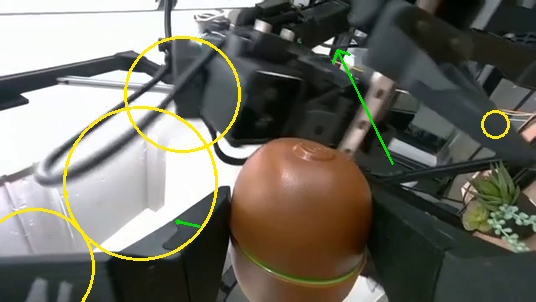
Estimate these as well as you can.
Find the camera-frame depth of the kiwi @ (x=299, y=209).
0.082m.
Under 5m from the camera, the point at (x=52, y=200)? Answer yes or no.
Yes.
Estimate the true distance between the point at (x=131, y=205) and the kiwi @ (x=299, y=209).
3.576m.
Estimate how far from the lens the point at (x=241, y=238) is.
0.088m.
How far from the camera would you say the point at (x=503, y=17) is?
0.814m.
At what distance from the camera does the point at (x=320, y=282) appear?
0.083m.
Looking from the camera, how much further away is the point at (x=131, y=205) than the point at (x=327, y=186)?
3.094m.
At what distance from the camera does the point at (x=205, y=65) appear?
0.155m.
